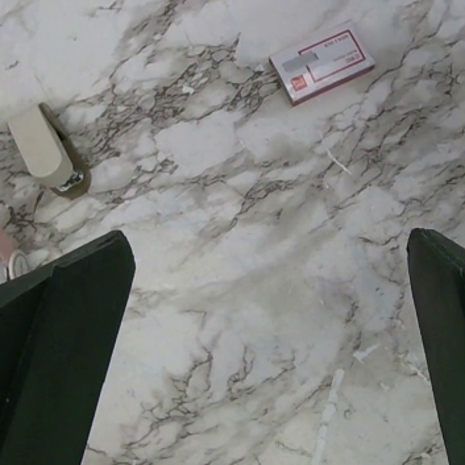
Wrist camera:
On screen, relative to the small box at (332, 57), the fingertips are lower.
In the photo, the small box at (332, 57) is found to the right of the gripper.
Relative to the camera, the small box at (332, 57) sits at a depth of 37.4 centimeters.
